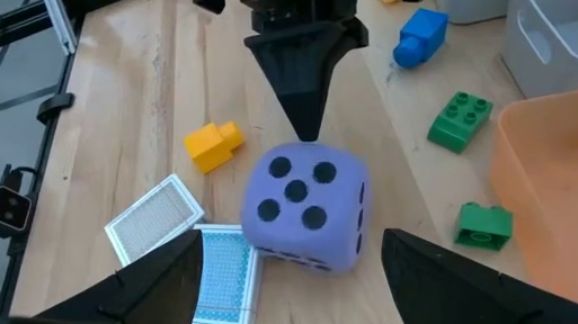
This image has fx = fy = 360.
In the image, going from the grey bin at pixel 559,53 to the purple die at pixel 305,208, is the direction up or down?
down
When the grey bin at pixel 559,53 is moved to the purple die at pixel 305,208, does it go right or left in the photo?
left
